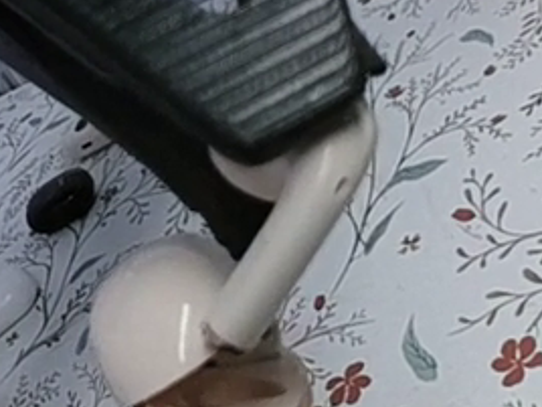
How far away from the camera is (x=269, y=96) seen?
0.218 feet

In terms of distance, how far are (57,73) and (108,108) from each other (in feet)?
0.035

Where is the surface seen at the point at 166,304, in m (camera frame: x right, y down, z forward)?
(-0.012, 0.011, 0.077)

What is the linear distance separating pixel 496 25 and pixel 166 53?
0.352m

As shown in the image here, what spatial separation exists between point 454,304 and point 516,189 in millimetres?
60

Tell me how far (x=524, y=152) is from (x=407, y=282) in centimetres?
7.9

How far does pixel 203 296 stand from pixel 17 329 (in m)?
0.350

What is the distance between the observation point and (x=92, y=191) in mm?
461

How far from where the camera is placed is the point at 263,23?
6.9cm

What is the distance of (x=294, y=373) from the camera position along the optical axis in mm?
85

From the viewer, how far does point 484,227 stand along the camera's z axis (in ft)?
0.894

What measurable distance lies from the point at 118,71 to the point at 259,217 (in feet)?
0.074

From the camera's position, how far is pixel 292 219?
68 millimetres

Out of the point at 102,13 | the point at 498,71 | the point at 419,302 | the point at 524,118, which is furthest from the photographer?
the point at 498,71

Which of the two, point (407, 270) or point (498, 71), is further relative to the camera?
point (498, 71)

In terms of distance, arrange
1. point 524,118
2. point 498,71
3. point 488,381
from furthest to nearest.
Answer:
point 498,71 > point 524,118 > point 488,381

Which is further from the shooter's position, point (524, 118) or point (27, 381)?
point (27, 381)

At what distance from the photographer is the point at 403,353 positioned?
0.816 feet

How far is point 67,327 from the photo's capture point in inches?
14.42

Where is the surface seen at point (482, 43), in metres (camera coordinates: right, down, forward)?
(0.121, -0.087, 0.371)

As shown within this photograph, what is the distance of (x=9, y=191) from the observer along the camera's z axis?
0.560m

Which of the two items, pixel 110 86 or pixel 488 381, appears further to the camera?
pixel 488 381

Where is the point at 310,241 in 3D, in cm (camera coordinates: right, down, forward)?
(0.4, 0.4, 6.9)
